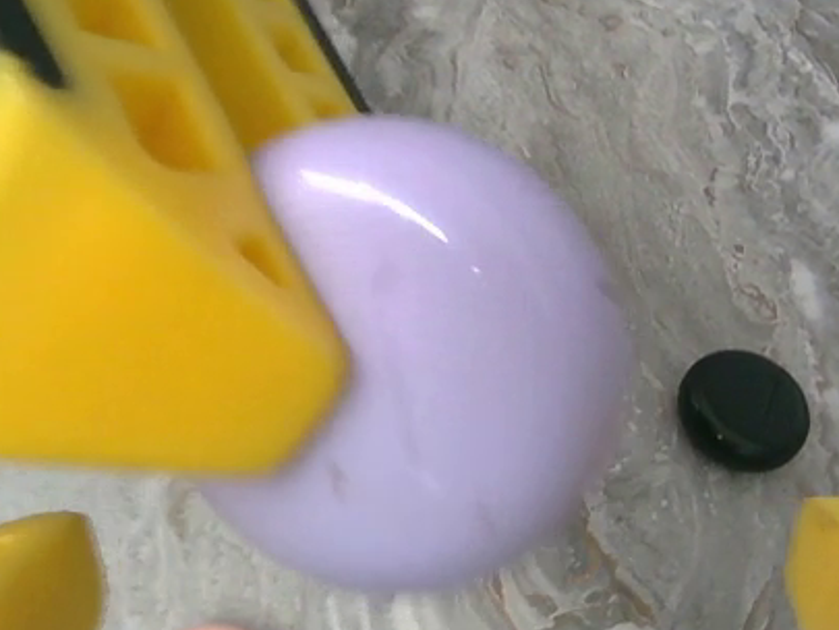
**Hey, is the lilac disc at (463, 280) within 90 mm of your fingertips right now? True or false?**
true

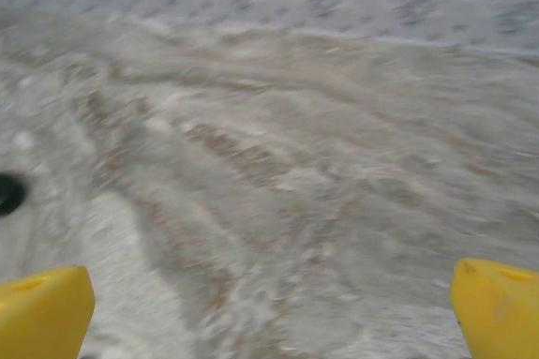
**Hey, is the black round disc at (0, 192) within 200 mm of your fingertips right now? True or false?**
false

